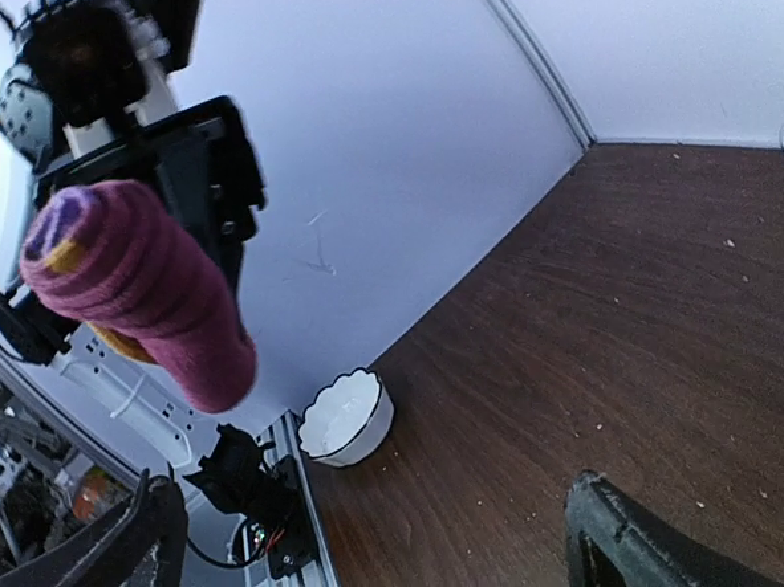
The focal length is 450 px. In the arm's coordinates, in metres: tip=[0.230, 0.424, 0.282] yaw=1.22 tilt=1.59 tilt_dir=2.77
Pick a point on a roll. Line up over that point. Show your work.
Roll: at (134, 290)
Going straight down, the gripper lands: below the picture
Offset right in the picture ≈ -0.015 m
Offset up in the picture ≈ 0.021 m
Picture right, in the arm's axes = (cos(yaw), sin(yaw)) = (cos(1.22), sin(1.22)) = (0.344, 0.939)
Picture up, in the arm's axes = (-sin(yaw), cos(yaw)) = (-0.939, 0.344)
Move = offset right × picture right + offset up × picture up = -0.015 × (0.344, 0.939) + 0.021 × (-0.939, 0.344) = (-0.025, -0.007) m
Target = tip + move = (0.230, 0.424) + (-0.025, -0.007) = (0.205, 0.417) m
Length of the move = √((-0.025)² + (-0.007)²) = 0.026 m
Lined up to begin with (within 0.02 m)? 0.026 ≥ 0.02, so no
